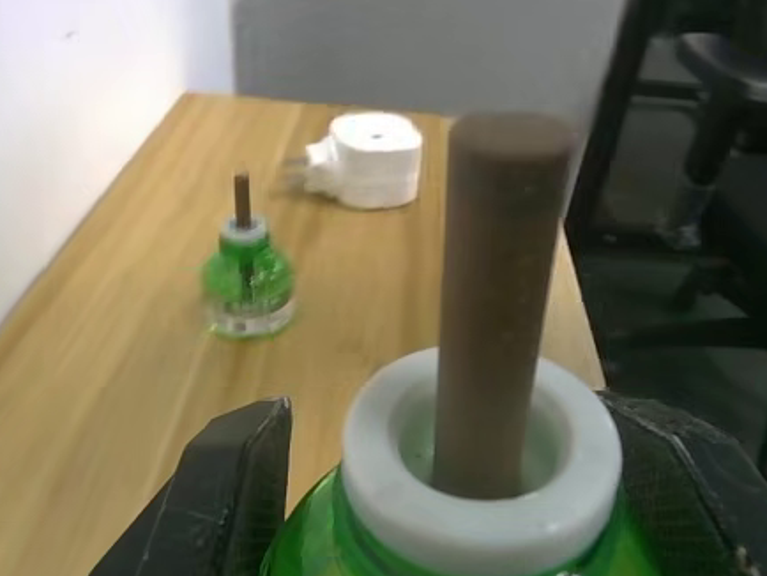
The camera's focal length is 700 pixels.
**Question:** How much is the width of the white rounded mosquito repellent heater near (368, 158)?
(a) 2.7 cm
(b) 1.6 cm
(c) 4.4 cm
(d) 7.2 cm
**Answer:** d

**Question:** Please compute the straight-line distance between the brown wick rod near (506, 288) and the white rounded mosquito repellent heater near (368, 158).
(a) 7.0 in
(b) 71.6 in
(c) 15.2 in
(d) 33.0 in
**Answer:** c

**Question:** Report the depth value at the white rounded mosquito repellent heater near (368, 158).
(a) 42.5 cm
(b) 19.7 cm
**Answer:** a

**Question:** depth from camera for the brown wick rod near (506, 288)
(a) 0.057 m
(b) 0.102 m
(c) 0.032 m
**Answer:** a

